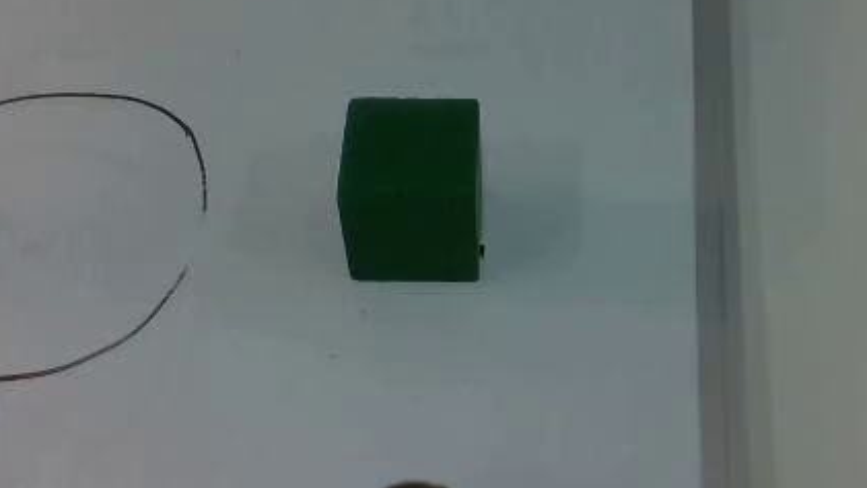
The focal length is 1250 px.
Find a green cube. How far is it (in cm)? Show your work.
Position in the image: (408, 178)
Edge pixels: (409, 99), (409, 281)
Size in the image = 281 − 99 = 182 px
Physical size ≈ 6.7 cm
Depth = focal length × physical size / size in the image = 1250 × 6.7 / 182 = 46.0 cm
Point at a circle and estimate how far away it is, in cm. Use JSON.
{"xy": [23, 233], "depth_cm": 49.3}
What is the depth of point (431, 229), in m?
0.447
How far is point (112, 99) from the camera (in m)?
0.541
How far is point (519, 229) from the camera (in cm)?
48.8
